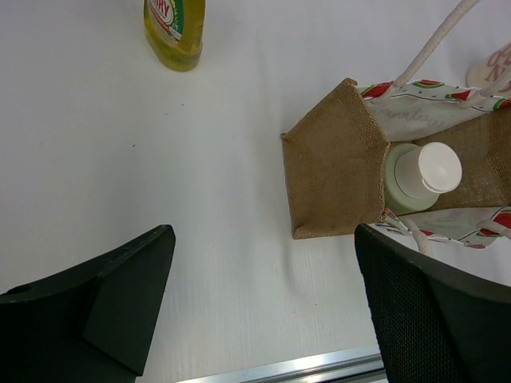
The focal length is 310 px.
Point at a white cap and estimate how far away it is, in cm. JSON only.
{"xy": [428, 171], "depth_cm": 27.5}
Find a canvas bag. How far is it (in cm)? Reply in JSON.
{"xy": [336, 148], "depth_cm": 30.8}
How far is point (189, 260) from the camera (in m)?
0.353
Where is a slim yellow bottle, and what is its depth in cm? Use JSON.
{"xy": [174, 21], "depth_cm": 31.7}
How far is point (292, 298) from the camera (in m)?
0.377
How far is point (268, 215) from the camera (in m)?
0.389
